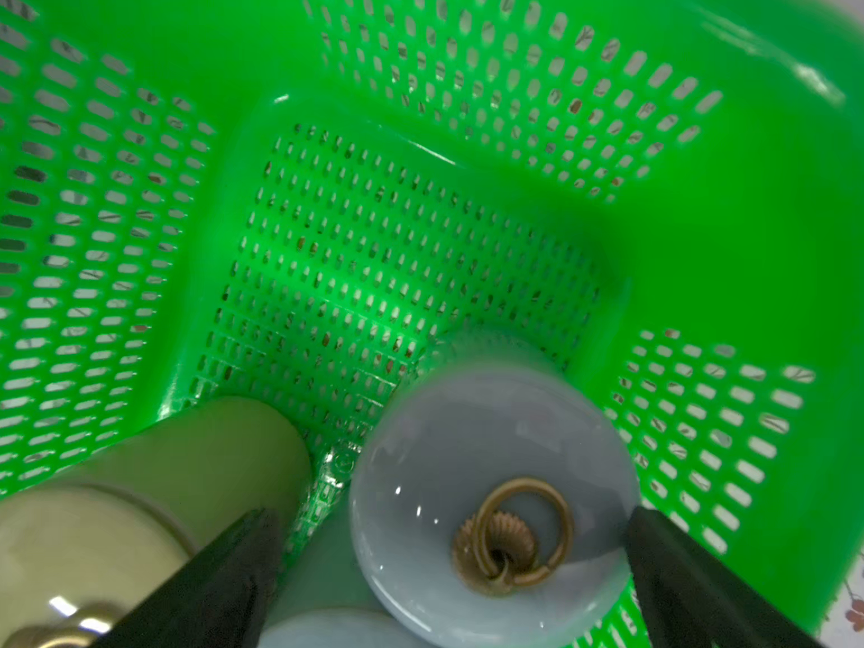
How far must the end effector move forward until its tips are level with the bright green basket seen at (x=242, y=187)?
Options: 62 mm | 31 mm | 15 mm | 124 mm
124 mm

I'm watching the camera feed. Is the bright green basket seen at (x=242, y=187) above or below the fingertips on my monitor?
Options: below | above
above

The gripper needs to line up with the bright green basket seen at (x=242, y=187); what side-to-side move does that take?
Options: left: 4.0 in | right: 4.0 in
left: 4.0 in

